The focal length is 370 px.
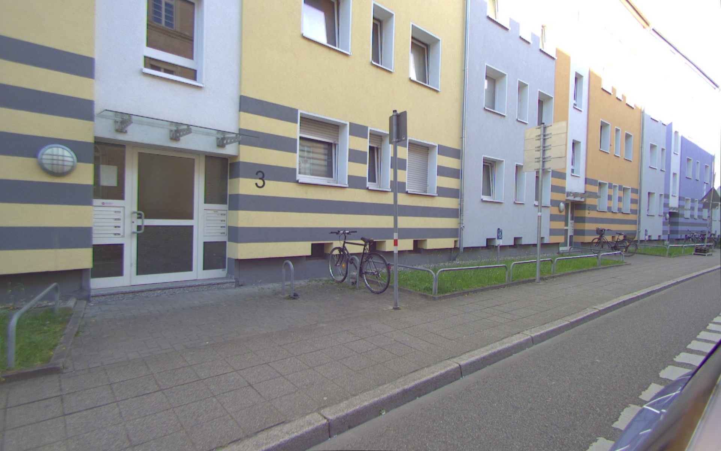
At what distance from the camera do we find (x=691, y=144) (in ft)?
84.3

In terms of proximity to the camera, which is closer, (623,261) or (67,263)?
(67,263)

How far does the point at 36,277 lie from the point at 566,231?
54.0ft

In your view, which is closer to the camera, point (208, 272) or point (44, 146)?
point (44, 146)

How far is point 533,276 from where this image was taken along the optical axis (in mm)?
8717

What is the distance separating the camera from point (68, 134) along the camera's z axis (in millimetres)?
4941

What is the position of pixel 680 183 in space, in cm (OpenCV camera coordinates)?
(2168, -239, 2486)

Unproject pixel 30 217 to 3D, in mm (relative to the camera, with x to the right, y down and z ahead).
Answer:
(-4114, -52, 4725)

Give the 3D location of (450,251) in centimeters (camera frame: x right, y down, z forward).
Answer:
(281, 88, 1099)

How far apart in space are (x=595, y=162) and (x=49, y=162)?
755 inches

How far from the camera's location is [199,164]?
6.49 metres

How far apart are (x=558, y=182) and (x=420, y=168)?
7.80 m

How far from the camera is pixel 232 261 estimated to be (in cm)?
672

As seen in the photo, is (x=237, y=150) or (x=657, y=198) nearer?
(x=237, y=150)

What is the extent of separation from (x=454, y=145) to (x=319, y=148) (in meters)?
4.47

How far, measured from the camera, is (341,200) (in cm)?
801

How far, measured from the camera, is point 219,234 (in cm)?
675

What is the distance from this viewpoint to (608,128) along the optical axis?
18194 mm

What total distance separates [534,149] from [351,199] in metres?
4.48

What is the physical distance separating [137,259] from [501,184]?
10.8m

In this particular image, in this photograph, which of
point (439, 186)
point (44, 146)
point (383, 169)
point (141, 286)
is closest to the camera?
point (44, 146)

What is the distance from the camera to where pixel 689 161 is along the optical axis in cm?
2559

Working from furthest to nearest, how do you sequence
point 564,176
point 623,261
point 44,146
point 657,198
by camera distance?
point 657,198 > point 564,176 > point 623,261 > point 44,146
